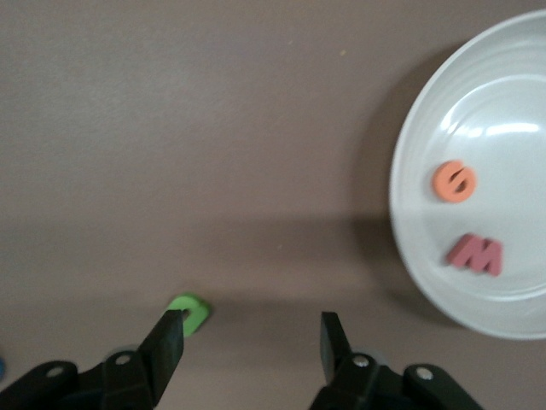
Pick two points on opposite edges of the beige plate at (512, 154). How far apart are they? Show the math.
Actual size ≈ 17.5 cm
Edge pixels: (467, 42), (467, 326)
Size in pixels = 326 - 42 = 284 px
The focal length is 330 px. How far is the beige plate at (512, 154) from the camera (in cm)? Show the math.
Distance = focal length · actual size / size in pixels = 330 · 17.5 / 284 = 20.3 cm
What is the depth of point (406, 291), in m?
0.230
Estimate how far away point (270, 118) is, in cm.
21.0
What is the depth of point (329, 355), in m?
0.125
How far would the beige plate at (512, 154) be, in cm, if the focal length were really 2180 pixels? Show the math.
Distance = focal length · actual size / size in pixels = 2180 · 17.5 / 284 = 134.3 cm
